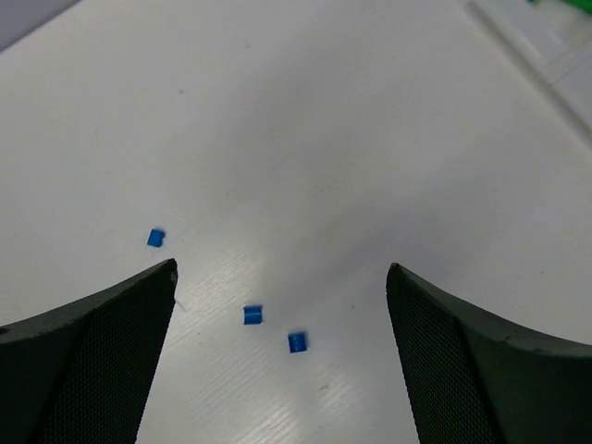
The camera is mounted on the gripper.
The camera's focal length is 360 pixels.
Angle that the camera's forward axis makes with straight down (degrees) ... 7 degrees
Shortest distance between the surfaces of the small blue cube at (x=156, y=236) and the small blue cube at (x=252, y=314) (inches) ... 4 in
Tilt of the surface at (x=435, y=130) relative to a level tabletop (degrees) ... 0 degrees
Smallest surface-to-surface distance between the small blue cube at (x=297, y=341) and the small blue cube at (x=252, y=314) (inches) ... 1 in
